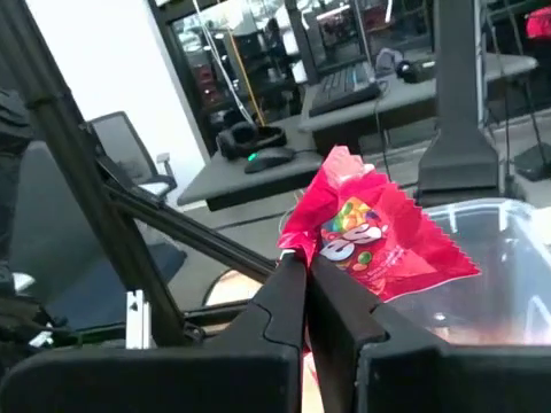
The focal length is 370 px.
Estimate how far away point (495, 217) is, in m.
0.283
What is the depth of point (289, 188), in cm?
83.1
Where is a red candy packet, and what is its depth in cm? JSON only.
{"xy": [356, 223], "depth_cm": 11.3}
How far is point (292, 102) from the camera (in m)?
3.200
